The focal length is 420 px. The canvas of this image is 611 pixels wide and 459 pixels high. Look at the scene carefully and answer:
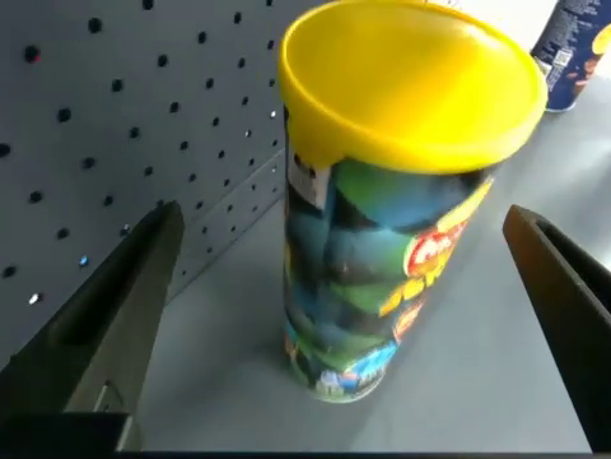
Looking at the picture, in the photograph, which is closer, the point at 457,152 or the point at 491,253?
the point at 457,152

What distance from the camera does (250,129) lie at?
30.3 centimetres

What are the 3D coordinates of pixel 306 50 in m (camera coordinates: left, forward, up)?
(0.000, 0.115, 0.049)

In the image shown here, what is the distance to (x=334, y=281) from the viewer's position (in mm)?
148

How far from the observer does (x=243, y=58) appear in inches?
10.35

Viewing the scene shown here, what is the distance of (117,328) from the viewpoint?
0.087 metres

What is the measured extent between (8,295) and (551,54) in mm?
473

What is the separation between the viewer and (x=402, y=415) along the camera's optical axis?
26.0cm

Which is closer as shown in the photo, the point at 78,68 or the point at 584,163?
the point at 78,68

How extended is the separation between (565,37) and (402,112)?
0.387m

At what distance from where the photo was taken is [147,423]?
25.7 centimetres

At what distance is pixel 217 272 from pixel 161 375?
8.6 cm

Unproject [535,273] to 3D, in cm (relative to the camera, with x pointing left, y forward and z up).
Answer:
(-5.9, 10.6, -1.1)

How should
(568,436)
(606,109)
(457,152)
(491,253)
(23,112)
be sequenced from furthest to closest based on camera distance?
(606,109) > (491,253) > (568,436) > (23,112) > (457,152)

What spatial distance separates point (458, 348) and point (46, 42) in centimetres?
28.5

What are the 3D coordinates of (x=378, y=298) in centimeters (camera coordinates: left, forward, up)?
(-2.7, 15.4, -2.6)

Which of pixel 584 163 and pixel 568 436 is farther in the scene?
pixel 584 163

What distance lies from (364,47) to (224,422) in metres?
0.229

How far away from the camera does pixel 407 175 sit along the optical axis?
10.2 cm

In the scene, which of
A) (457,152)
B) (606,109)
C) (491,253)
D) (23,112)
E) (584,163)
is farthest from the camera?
(606,109)

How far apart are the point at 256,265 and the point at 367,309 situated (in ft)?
0.603

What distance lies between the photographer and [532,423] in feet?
0.834

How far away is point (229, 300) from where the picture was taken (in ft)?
1.024
